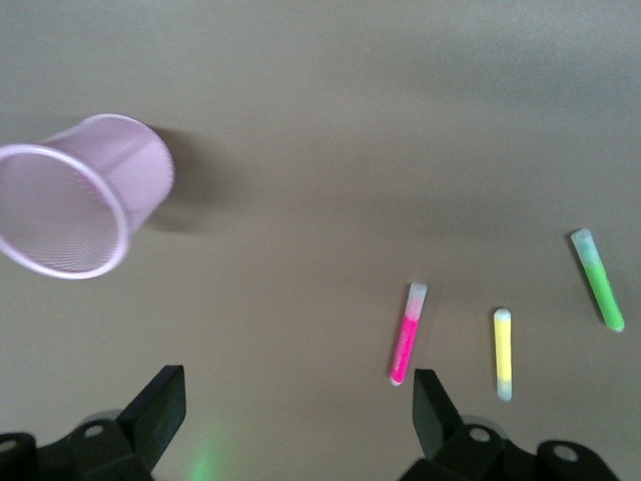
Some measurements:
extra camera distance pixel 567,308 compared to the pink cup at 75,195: 3.2 in
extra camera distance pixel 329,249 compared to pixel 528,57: 3.3 in
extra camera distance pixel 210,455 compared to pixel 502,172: 7.9 in
